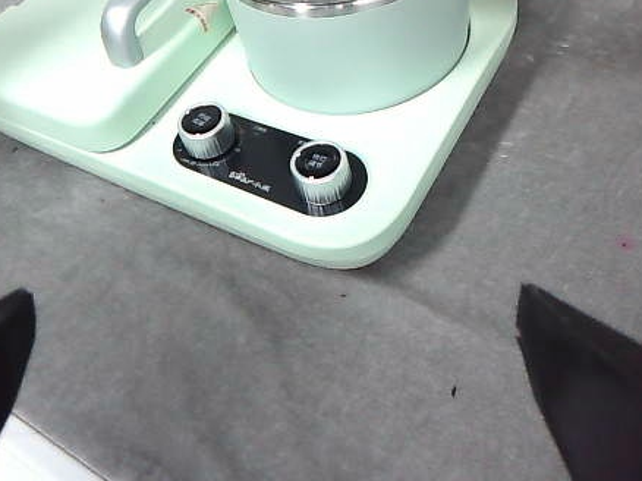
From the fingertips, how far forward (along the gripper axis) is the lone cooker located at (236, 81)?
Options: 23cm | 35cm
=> 35cm
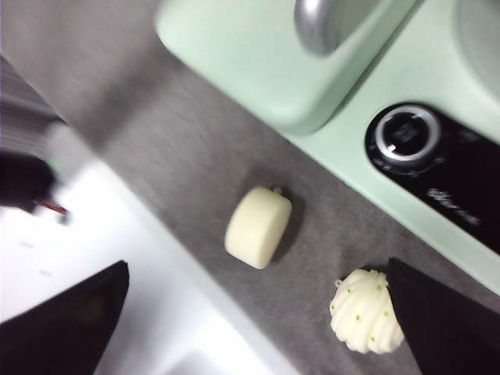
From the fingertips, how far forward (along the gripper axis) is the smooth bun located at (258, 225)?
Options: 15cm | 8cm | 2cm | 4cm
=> 15cm
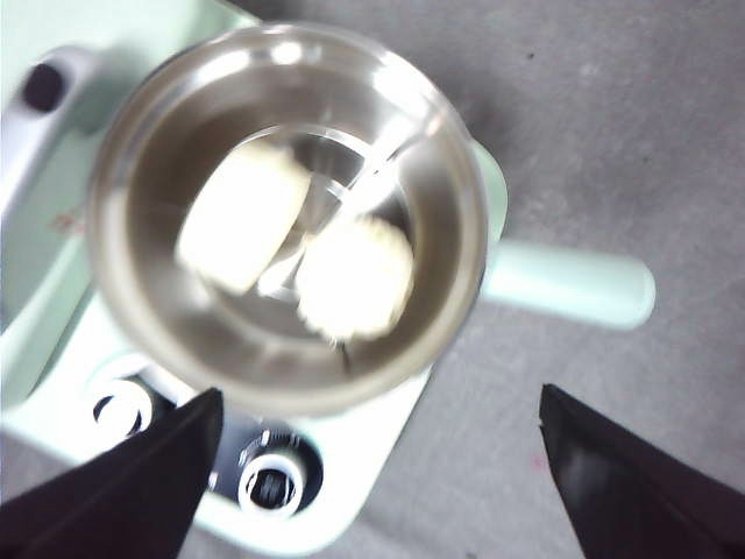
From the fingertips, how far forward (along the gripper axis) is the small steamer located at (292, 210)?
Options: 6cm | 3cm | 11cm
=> 11cm
